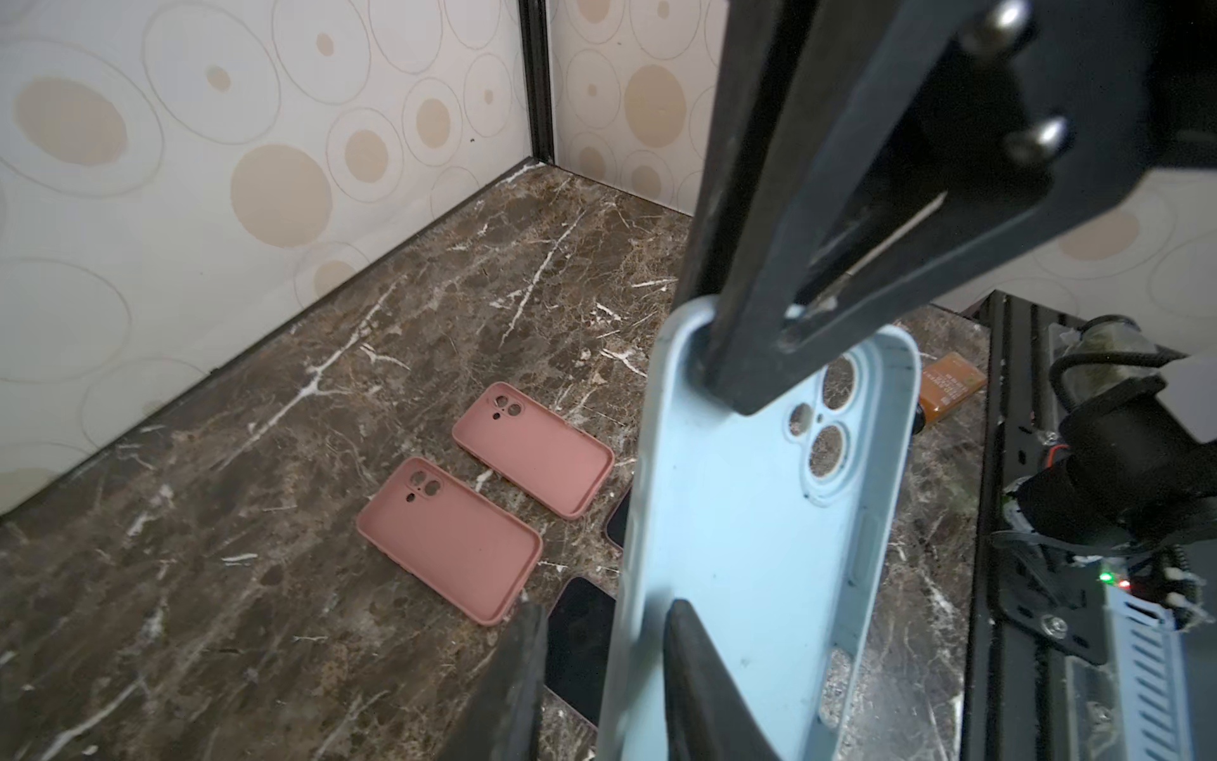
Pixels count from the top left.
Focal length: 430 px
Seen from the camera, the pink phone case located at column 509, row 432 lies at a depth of 0.416 m.
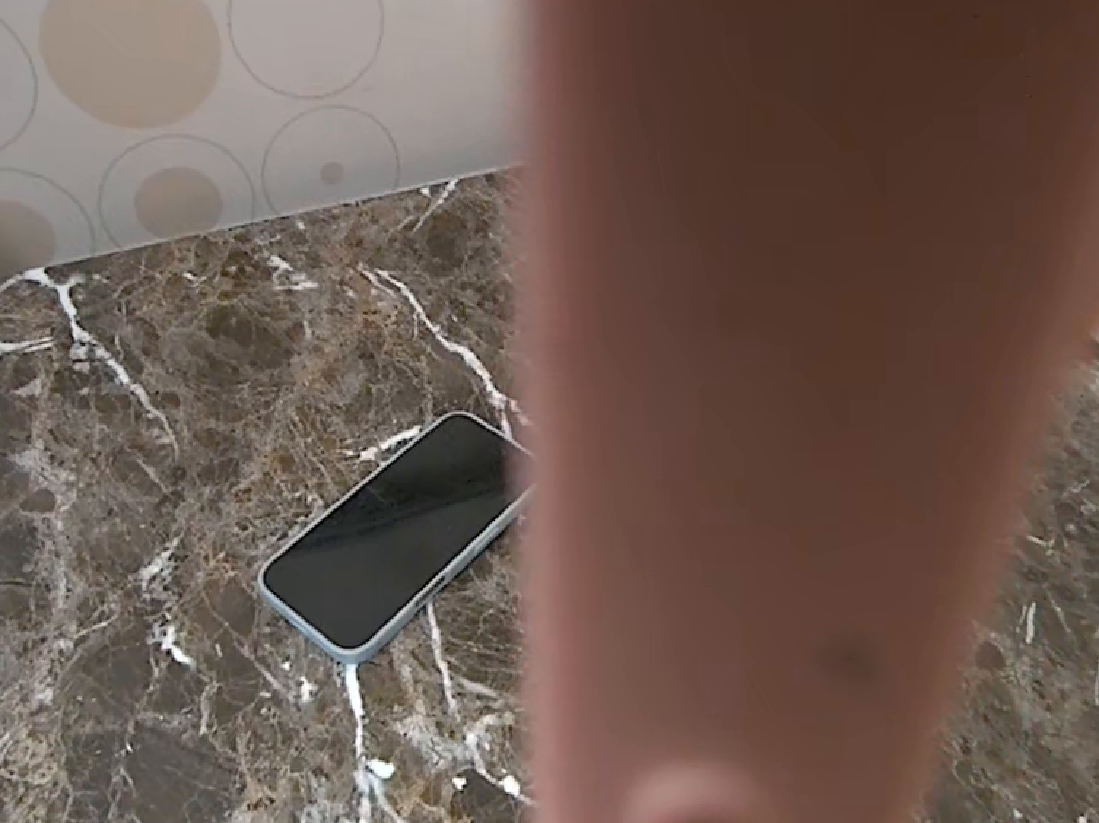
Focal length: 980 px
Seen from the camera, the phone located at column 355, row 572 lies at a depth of 0.499 m.
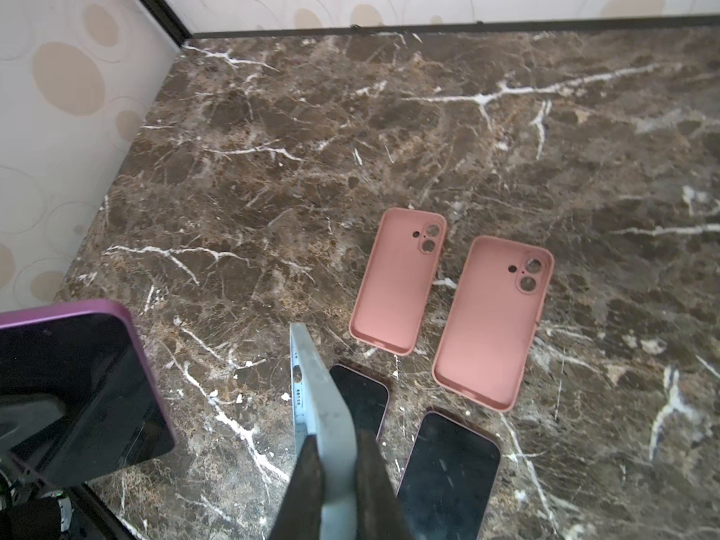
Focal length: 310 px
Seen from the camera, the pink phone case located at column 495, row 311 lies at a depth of 0.302 m.
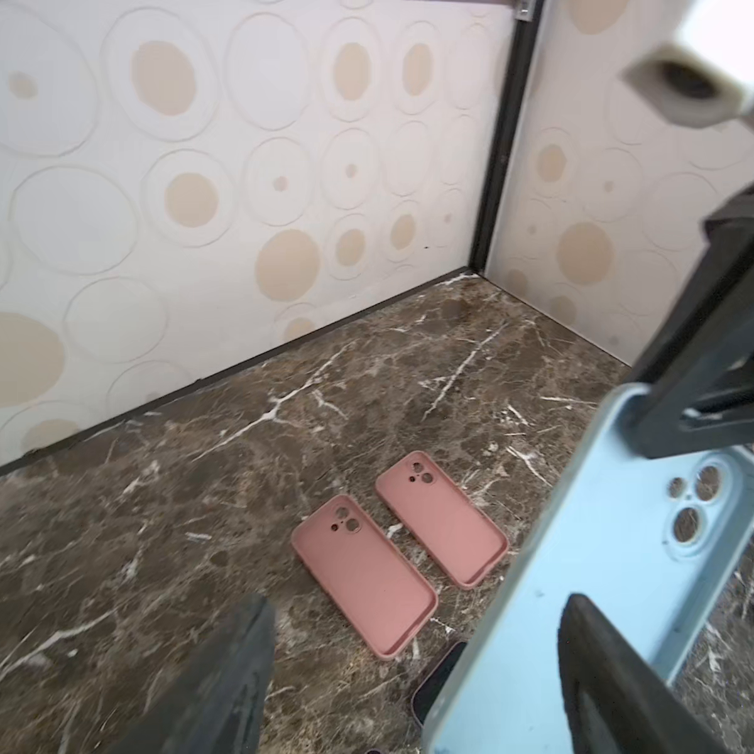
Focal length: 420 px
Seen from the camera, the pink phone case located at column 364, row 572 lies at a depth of 0.414 m.
